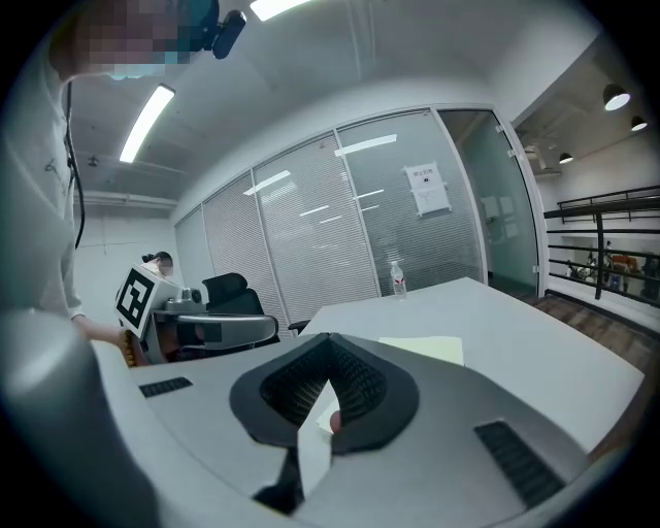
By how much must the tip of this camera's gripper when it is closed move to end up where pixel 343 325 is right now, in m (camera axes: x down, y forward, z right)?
(0.261, 0.603, 0.065)

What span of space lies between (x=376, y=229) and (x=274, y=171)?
127.6 centimetres

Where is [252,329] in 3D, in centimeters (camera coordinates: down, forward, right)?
(7.3, 14.3, -8.3)

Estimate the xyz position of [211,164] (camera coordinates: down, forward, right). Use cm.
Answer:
(-143.5, 177.8, -180.4)

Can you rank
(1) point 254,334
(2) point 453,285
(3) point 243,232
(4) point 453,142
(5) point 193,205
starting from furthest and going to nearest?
(5) point 193,205
(3) point 243,232
(4) point 453,142
(2) point 453,285
(1) point 254,334

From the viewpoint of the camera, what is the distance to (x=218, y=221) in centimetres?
182.0

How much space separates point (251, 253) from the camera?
172.4 cm

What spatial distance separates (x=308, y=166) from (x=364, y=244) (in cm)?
98.3

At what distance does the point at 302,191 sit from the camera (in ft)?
4.908

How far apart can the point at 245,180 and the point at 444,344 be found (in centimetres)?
223.6

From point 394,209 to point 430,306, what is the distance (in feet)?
3.141

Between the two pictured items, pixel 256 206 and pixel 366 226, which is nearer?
pixel 366 226

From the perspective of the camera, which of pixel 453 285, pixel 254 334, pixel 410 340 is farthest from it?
pixel 453 285

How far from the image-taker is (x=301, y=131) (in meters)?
1.432

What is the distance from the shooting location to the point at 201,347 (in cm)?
11.8

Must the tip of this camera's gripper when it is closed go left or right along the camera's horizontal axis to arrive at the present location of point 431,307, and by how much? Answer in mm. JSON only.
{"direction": "right", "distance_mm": 465}

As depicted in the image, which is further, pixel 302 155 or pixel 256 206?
pixel 256 206

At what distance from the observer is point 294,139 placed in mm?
1462

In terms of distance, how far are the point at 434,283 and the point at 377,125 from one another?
1.650 metres

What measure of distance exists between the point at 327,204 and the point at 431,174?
40.30 inches

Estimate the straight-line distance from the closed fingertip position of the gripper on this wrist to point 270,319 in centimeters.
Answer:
8.0

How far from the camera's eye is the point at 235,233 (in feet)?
5.763

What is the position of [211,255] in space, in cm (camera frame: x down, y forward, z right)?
(-6.4, 191.2, -172.1)

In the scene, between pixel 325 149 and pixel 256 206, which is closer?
pixel 325 149

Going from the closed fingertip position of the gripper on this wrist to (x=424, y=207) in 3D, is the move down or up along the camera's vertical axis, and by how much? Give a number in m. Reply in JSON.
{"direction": "up", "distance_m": 0.520}

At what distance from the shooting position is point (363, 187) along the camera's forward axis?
4.448ft

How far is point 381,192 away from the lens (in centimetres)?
132.5
